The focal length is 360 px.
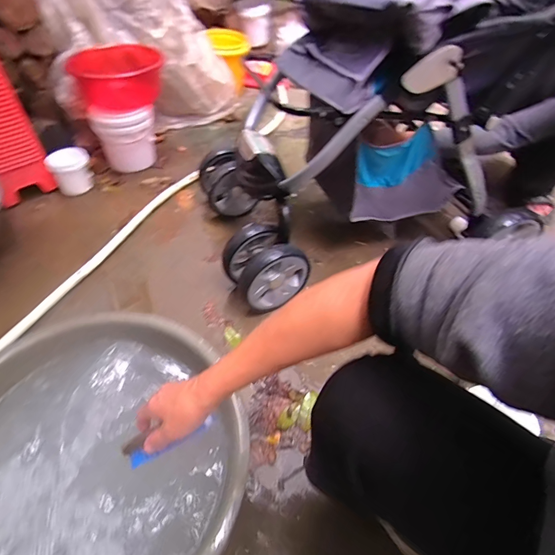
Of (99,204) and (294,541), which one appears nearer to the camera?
(294,541)

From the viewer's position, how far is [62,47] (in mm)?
1230

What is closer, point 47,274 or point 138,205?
point 47,274

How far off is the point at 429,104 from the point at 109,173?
104.0 cm

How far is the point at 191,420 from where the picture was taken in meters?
0.408

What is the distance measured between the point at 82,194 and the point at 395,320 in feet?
4.176

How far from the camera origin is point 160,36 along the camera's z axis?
1.372 metres

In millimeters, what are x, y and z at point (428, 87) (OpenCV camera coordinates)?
(291, -374, 745)

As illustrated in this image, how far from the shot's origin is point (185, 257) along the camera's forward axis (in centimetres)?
112.2

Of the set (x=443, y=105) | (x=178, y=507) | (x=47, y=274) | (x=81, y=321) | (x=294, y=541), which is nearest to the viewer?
(x=178, y=507)

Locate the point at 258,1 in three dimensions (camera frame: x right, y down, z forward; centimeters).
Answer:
(-11.3, -143.3, 189.6)

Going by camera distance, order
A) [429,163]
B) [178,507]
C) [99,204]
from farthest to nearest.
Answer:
[99,204] → [429,163] → [178,507]

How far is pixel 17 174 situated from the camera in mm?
1145

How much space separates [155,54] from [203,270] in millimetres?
866

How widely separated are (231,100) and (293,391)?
1.324 m

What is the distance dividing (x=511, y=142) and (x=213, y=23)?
1.609m

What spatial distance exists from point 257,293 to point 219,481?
44.7 cm

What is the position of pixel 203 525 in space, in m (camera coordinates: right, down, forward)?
(-0.115, 0.375, 0.534)

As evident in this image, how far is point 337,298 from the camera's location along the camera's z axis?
0.337 m

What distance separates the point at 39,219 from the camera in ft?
3.681

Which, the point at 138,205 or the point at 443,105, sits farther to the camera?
the point at 138,205

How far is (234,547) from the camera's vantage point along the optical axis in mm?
599

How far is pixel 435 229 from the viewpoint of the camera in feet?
4.033
